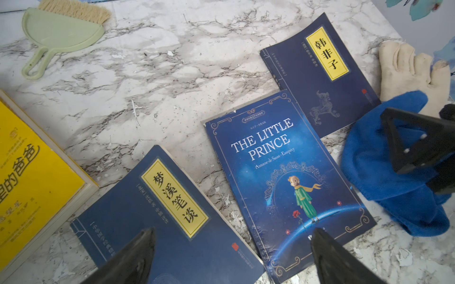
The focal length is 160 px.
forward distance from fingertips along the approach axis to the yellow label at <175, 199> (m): 0.07
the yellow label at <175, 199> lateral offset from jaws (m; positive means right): -0.06
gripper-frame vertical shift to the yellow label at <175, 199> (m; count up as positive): -0.05
